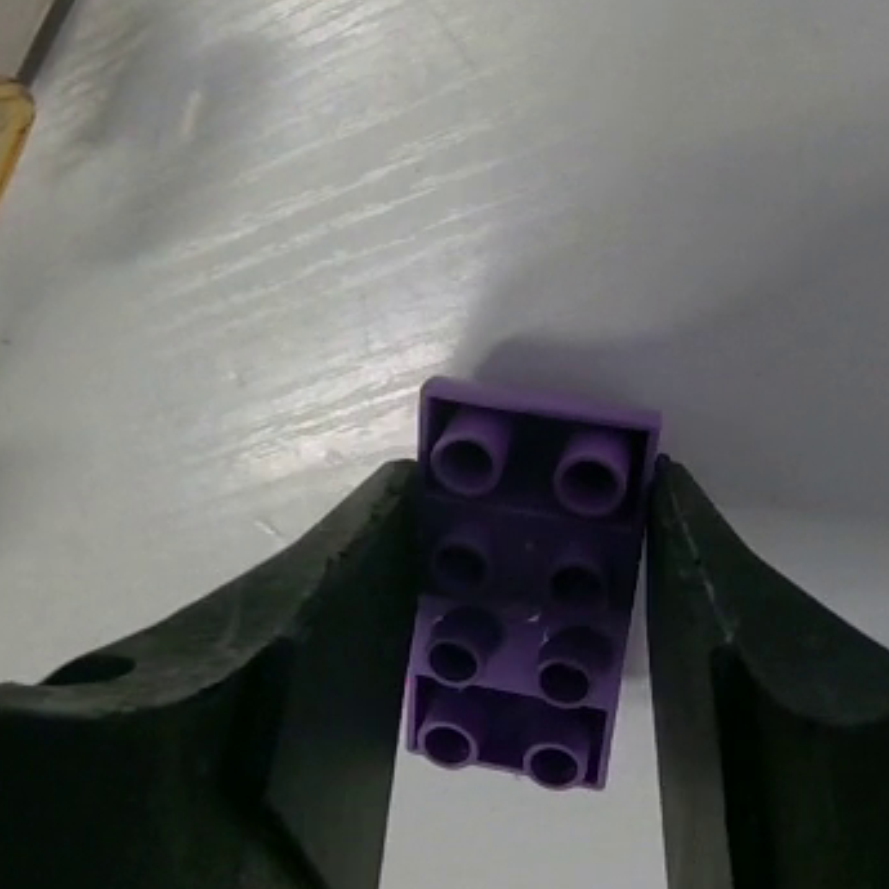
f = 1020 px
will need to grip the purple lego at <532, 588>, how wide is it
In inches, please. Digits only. 1.1
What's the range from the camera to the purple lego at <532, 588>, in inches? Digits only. 5.6
